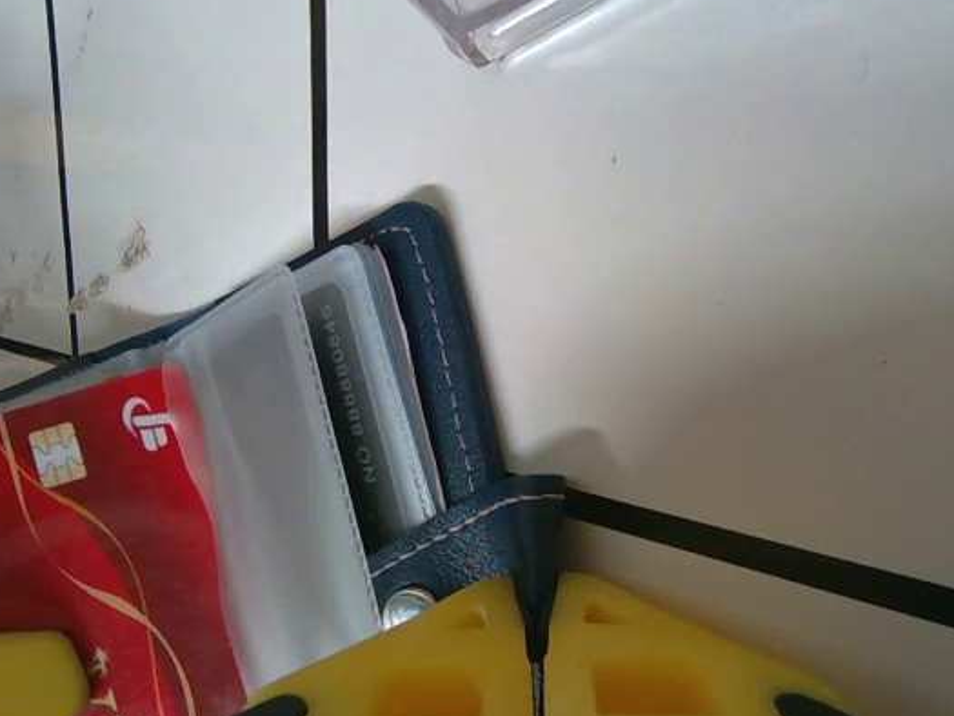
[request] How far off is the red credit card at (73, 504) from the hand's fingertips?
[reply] About 91mm
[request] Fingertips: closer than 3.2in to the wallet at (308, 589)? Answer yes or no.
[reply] Yes
